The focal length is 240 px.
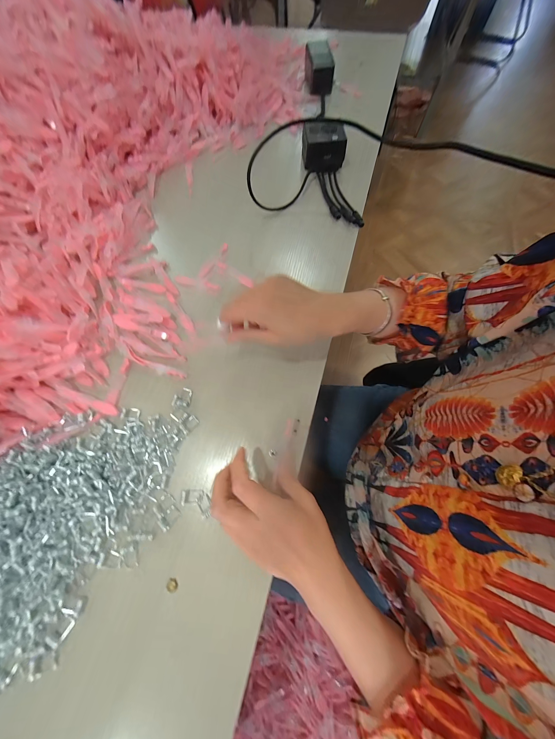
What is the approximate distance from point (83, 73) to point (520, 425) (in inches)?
31.51

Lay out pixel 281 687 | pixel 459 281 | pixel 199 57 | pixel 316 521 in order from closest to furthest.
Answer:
pixel 316 521 → pixel 459 281 → pixel 199 57 → pixel 281 687

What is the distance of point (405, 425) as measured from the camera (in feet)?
1.012

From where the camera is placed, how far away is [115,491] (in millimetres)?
271

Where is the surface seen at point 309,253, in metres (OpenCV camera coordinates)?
(0.063, -0.227, 0.470)

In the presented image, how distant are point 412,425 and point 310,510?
6.00 inches

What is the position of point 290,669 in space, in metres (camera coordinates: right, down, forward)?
(0.034, 0.751, 0.604)

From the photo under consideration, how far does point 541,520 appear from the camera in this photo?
15.4 cm

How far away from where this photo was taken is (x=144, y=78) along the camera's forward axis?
1.575ft

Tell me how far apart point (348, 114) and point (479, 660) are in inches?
40.17

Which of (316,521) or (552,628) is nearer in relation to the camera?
(552,628)

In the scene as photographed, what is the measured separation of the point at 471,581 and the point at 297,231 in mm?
504

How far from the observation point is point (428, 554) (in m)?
0.210

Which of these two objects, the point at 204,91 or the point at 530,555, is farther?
the point at 204,91

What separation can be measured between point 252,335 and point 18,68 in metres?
0.638

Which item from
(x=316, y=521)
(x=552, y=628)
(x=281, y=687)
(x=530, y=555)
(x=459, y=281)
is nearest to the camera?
(x=552, y=628)

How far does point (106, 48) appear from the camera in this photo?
0.429 m

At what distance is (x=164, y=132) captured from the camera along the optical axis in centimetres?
49.4

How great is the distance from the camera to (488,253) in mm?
1397

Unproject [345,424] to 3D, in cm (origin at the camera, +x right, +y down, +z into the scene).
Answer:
(13.3, 10.8, 47.5)

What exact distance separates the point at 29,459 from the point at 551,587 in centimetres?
46.1

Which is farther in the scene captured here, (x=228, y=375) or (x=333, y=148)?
(x=333, y=148)

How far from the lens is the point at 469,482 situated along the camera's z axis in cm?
20.3
